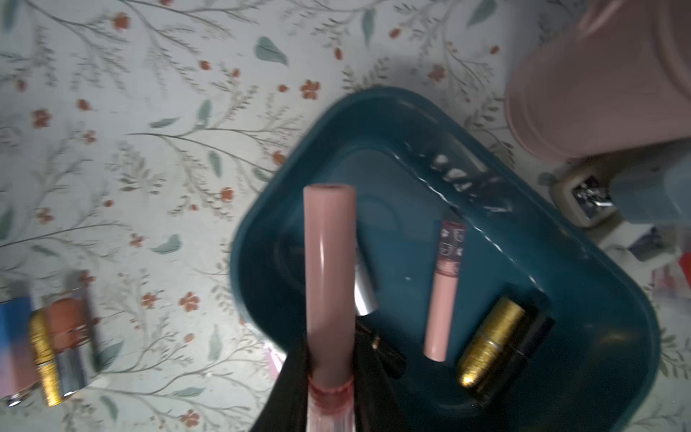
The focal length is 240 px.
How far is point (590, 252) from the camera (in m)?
0.14
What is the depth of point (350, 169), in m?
0.20
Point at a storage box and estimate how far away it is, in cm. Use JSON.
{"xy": [392, 169], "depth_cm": 20.2}
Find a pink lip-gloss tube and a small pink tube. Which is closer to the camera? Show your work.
Pink lip-gloss tube: at (328, 280), depth ~ 7.5 cm
Small pink tube: at (443, 307), depth ~ 18.9 cm
Depths: 7.5 < 18.9
Closer to the camera: pink lip-gloss tube
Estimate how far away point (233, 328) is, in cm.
21.0
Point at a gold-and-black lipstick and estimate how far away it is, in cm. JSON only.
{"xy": [496, 344], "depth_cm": 18.7}
